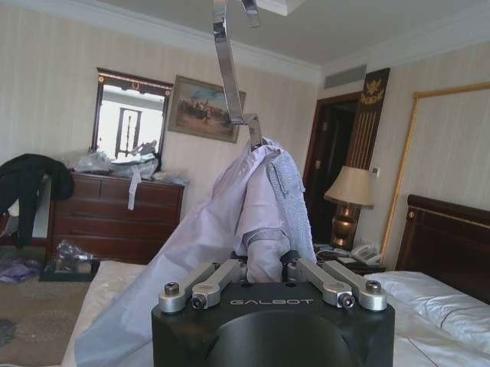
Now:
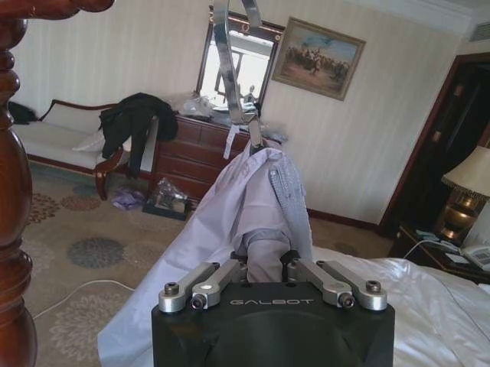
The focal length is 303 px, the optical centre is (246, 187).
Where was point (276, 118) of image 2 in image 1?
[177, 164]
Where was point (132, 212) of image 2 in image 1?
[25, 283]
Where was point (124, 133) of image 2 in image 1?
[9, 197]
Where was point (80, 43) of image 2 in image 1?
out of view
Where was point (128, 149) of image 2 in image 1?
[15, 214]
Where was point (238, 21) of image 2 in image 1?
[127, 80]
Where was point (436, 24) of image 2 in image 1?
[297, 77]
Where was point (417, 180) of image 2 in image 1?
[311, 204]
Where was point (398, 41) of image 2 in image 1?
[271, 91]
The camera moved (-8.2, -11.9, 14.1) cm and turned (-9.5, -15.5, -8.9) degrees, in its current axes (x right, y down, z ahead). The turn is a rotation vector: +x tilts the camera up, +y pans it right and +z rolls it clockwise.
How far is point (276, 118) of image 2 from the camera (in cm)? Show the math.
Same point in image 1: (177, 164)
Lens distortion: small
With the camera's turn undone = (177, 164) rotated by (9.5, 15.5, 8.9) degrees = (268, 109)
Disparity in y = 109 - 118 = -9 px, too small to triangulate
Depth: about 331.4 cm
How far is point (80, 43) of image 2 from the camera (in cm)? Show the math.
Same point in image 1: out of view, so can't triangulate
Depth: about 301.3 cm
